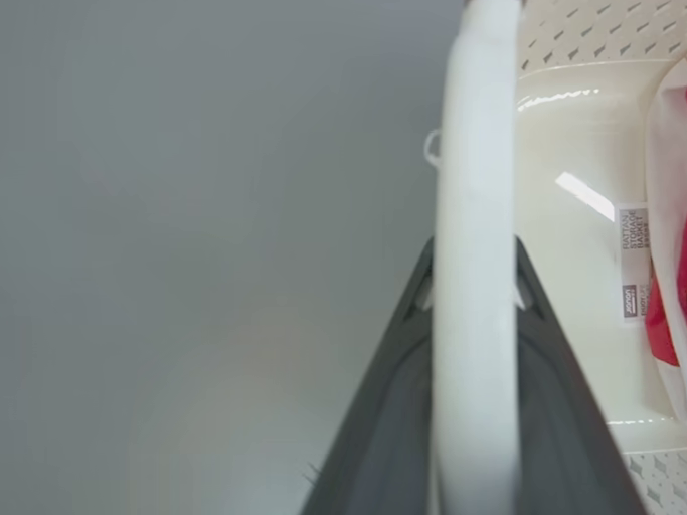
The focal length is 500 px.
<question>What depth does the camera see pixel (254, 308) at? Give it in centimeters.</question>
<answer>25.0 cm</answer>
<question>Range to pixel (296, 291)? Give it in centimeters.</question>
<answer>24.7 cm</answer>
<question>I'd like the distance from the camera to pixel (161, 283). Give it in centimeters.</question>
<answer>25.4 cm</answer>
<question>Estimate the distance between the camera and pixel (336, 294). Give it in centimeters.</question>
<answer>24.5 cm</answer>
